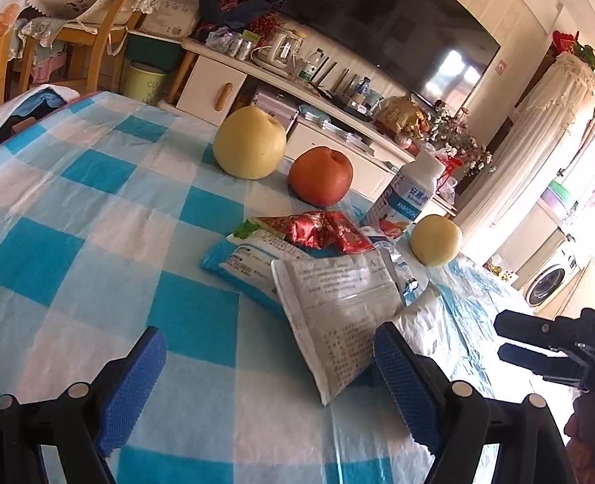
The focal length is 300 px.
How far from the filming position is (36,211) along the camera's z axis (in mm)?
145

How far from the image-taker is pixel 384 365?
0.340 feet

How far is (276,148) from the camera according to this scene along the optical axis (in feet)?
0.993

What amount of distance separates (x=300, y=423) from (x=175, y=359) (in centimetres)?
8.1

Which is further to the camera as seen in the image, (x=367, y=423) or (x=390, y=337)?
(x=367, y=423)

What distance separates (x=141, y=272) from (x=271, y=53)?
4.281 ft

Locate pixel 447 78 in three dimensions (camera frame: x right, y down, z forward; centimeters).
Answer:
(92.5, -97.9, 142.9)

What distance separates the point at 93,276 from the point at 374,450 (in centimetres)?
21.0

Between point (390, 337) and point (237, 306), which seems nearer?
point (390, 337)

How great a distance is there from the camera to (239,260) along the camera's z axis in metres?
0.203

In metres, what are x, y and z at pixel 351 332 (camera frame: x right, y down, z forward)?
(0.037, 0.060, 0.191)

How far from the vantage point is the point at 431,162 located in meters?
0.332

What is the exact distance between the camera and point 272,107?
4.082ft

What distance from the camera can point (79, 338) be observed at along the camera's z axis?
11.5 cm

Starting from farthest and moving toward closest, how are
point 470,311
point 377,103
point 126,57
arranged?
point 377,103 → point 126,57 → point 470,311

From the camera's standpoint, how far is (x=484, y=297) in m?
0.498

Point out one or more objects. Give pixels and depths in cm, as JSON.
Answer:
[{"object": "grey sachet", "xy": [337, 315], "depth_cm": 19.1}]

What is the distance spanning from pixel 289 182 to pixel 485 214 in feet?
5.598
